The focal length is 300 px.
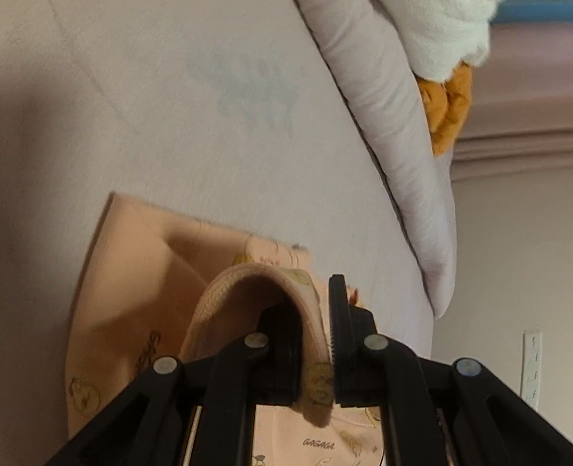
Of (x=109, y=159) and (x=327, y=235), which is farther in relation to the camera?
(x=327, y=235)

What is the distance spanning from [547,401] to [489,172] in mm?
1069

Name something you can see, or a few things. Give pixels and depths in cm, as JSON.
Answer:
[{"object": "small peach garment", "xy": [129, 304], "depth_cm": 10.5}, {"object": "rolled pale quilt", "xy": [371, 85], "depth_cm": 27.4}]

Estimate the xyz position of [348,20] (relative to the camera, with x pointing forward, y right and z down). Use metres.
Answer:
(0.225, 0.052, -0.198)

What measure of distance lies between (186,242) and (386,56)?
0.881 ft

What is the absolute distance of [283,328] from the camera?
0.091m

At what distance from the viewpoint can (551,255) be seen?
89.8 cm

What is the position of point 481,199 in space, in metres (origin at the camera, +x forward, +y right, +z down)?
(1.160, 0.889, -0.145)

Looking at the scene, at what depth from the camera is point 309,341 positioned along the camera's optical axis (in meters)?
0.087

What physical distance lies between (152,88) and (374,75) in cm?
23.4

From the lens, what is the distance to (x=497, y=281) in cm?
98.9

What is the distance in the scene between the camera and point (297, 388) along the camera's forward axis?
7.3 cm

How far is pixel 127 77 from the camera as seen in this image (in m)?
0.103

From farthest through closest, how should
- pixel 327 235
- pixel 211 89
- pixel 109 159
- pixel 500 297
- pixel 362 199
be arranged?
pixel 500 297
pixel 362 199
pixel 327 235
pixel 211 89
pixel 109 159

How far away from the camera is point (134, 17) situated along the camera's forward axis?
0.325ft

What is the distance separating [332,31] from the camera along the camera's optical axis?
0.234 m

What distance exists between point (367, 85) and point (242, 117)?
17.4 centimetres
